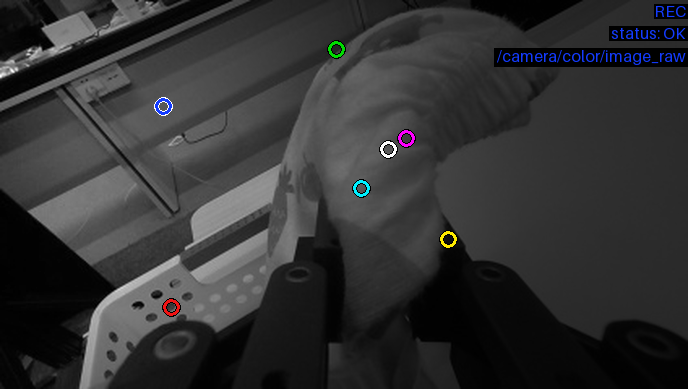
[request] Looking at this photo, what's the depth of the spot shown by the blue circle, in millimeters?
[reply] 1601 millimetres
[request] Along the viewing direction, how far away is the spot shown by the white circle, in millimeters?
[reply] 74 millimetres
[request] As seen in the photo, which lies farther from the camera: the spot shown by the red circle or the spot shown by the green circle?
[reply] the spot shown by the green circle
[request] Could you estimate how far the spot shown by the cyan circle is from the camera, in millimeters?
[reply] 74 millimetres
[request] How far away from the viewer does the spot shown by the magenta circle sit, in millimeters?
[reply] 75 millimetres
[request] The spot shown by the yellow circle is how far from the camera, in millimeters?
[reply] 82 millimetres
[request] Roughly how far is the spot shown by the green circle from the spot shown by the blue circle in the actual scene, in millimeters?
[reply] 916 millimetres
